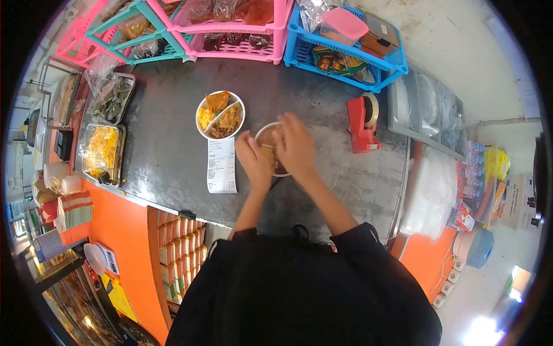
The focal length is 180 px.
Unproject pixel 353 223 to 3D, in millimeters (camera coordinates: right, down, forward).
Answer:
(159, 95, 336)

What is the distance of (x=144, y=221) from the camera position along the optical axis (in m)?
0.485

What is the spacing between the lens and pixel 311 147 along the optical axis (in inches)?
14.53

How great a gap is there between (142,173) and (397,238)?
3.119ft

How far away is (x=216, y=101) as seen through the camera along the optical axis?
0.392 metres

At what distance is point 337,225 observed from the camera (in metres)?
0.342

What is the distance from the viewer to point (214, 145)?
476 mm

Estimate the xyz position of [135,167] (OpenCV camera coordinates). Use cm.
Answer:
(-49.5, -3.4, 47.4)

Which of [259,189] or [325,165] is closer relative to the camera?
[259,189]

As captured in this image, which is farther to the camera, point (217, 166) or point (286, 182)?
point (286, 182)

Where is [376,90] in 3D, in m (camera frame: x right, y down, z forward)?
(0.298, -0.262, 0.422)

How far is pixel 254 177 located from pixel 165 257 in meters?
0.731

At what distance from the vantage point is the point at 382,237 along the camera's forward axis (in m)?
0.516

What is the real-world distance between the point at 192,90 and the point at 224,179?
309 mm

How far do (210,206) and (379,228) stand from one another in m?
0.553

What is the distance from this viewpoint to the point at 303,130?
371 millimetres

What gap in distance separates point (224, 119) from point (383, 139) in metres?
0.483

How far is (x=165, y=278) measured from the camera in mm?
702

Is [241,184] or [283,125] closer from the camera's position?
[283,125]

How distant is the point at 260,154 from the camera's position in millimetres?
376

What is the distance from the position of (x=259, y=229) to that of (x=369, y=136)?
39.7 centimetres
